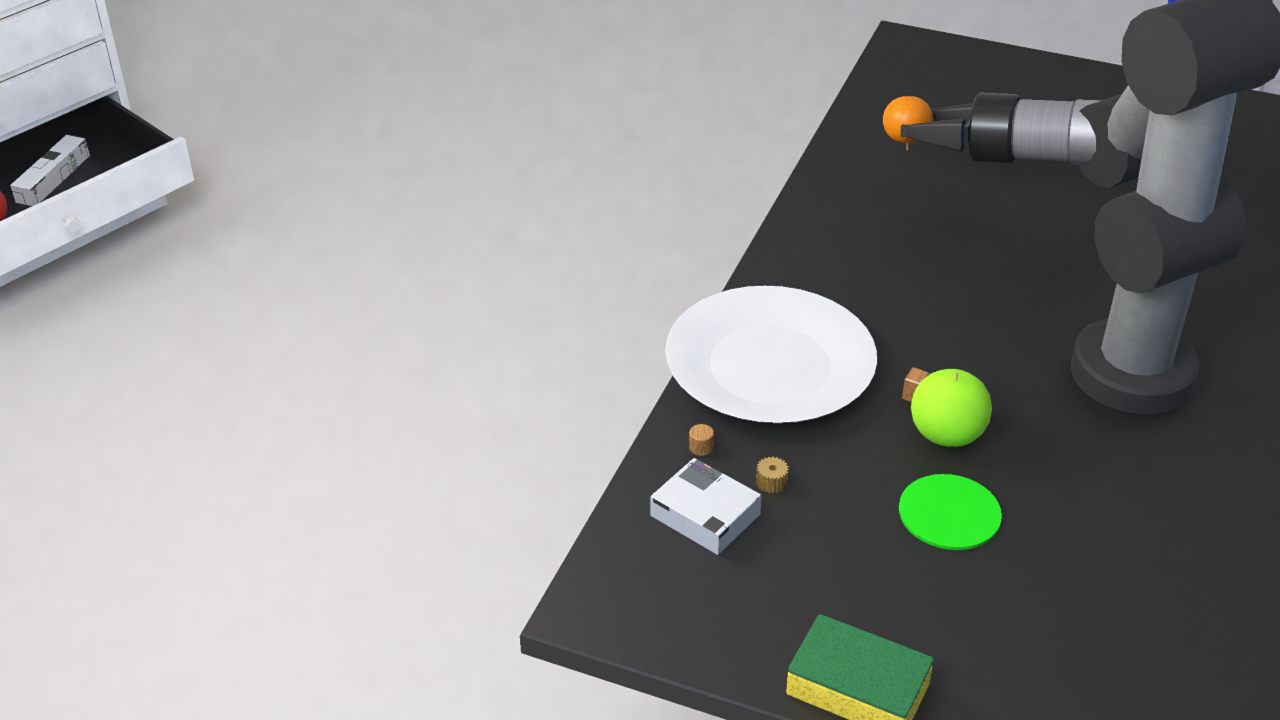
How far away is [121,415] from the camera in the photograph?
8.622ft

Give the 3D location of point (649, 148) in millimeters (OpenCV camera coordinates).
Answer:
(19, -423, 3225)

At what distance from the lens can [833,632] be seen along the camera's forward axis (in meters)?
1.458

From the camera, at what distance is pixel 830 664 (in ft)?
4.692

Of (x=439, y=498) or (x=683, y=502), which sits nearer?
(x=683, y=502)

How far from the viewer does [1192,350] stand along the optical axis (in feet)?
5.774

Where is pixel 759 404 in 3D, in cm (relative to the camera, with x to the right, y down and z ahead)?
(12.9, 4.8, 173.8)

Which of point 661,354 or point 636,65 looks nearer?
point 661,354

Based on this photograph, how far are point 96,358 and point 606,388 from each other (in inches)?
34.25

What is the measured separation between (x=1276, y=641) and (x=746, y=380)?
1.958 feet

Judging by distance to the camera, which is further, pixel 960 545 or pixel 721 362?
pixel 721 362

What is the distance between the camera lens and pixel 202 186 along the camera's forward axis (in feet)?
10.255

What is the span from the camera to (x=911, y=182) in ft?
6.783

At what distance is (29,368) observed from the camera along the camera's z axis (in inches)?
106.98

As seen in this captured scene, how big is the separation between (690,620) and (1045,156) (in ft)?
2.590

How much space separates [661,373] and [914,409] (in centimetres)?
106.0

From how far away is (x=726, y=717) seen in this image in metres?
1.462
